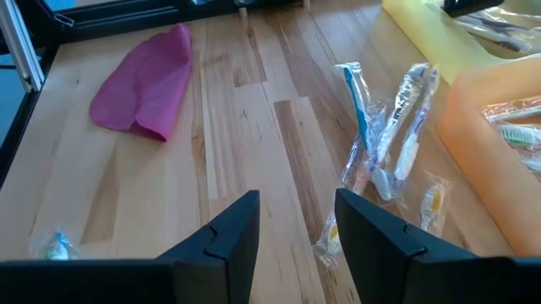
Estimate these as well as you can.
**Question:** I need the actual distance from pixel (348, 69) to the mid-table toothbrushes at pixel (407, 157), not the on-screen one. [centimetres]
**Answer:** 14.6 centimeters or so.

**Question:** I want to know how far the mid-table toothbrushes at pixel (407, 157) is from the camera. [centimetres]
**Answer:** Somewhere near 26.4 centimeters.

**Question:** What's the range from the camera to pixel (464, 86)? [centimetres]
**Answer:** The camera is 25.8 centimeters from pixel (464, 86).

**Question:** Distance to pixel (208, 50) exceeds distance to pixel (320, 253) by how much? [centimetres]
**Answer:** 17.2 centimeters behind.

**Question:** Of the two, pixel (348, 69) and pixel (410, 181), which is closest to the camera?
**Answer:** Should be pixel (410, 181).

